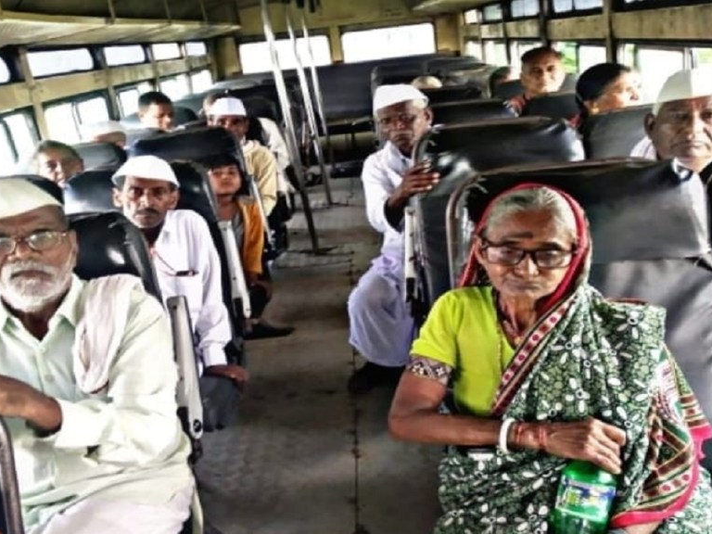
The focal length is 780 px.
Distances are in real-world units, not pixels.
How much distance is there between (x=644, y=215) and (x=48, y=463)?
154cm

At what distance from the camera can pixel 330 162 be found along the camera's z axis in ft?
36.1

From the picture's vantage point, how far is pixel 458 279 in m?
2.10

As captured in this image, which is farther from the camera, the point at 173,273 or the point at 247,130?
the point at 247,130

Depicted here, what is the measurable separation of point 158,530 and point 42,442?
1.12 ft

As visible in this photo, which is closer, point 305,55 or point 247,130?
point 247,130

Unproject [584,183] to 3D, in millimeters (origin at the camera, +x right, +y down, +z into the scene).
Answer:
(561, -207, 1949)

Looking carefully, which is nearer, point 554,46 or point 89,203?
point 89,203

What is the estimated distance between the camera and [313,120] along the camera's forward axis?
7742 mm

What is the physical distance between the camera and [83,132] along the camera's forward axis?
623cm

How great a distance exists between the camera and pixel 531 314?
1.74m

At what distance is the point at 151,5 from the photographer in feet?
30.9

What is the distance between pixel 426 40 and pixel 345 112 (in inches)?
206

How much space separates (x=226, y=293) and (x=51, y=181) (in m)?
1.10

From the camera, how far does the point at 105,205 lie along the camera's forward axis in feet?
11.6

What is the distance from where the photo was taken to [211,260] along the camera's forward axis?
3115mm

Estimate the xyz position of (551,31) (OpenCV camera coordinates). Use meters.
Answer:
(2.12, -2.56, 8.60)

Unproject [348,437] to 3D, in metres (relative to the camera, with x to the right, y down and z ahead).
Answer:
(-0.03, 0.73, 3.34)

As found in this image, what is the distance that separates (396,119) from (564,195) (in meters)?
2.16

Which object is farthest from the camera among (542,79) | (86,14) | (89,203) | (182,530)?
(86,14)

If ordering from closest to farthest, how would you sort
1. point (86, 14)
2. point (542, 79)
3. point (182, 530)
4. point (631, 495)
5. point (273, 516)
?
point (631, 495), point (182, 530), point (273, 516), point (542, 79), point (86, 14)

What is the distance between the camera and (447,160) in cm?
287

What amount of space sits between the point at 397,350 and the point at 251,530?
1.26 m
